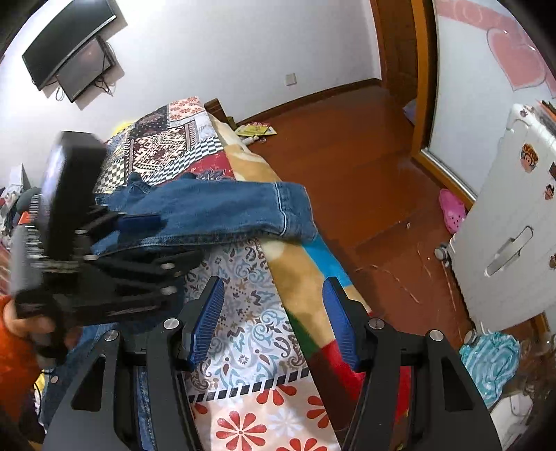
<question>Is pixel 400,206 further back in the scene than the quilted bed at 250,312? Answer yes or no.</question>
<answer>Yes.</answer>
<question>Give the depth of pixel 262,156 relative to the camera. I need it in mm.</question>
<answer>1233 millimeters.</answer>
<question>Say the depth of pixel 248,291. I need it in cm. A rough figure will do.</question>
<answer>19 centimeters.</answer>
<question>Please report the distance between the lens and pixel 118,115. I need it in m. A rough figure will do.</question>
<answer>1.01 meters.</answer>
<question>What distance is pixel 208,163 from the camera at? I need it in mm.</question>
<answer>355 millimeters.</answer>
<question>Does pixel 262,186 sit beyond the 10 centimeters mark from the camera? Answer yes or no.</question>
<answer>Yes.</answer>
